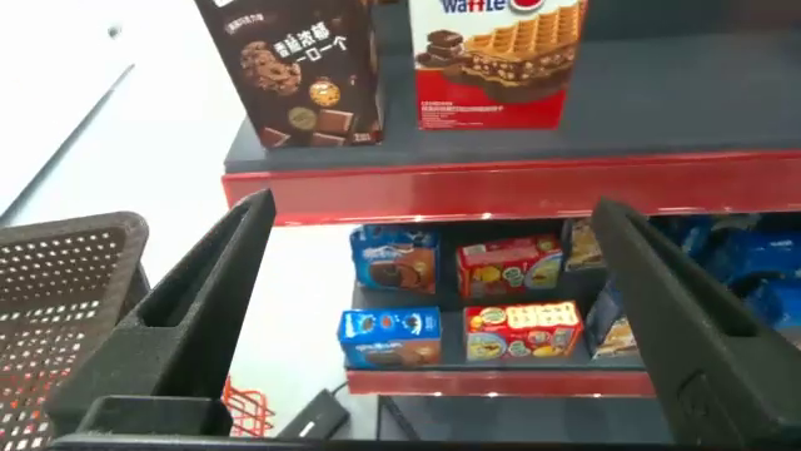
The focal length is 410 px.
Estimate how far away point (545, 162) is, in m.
0.253
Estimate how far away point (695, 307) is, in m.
0.084
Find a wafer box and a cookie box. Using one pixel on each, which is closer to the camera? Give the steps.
Wafer box: pixel (496, 45), depth ≈ 22.3 cm
Cookie box: pixel (391, 337), depth ≈ 51.4 cm
Depths: 22.3 < 51.4
Closer to the camera: wafer box
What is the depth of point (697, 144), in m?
0.253
